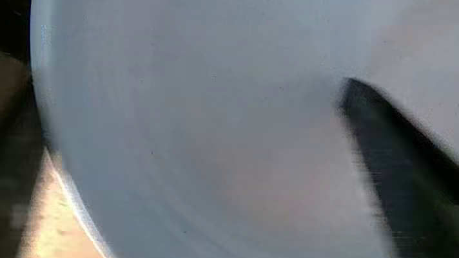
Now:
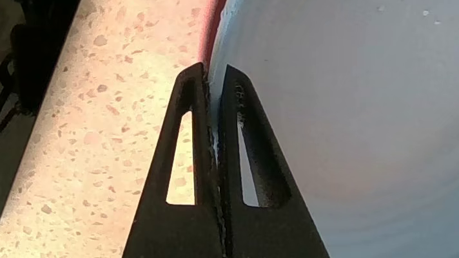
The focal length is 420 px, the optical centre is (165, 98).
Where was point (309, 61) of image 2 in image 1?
out of view
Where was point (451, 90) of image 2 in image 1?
out of view
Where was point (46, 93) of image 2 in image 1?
out of view
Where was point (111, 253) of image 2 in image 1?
out of view
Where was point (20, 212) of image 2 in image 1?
out of view
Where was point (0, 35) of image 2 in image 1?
out of view
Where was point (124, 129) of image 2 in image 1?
out of view
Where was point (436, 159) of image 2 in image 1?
out of view
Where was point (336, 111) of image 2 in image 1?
out of view
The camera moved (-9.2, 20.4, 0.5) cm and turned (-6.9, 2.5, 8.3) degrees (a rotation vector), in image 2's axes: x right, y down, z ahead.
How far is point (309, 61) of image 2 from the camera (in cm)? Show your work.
Match in image 1: out of view, so can't triangulate
Estimated depth ≈ 16.3 cm
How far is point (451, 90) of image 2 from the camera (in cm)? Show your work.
Match in image 1: out of view, so can't triangulate
Estimated depth ≈ 18.6 cm
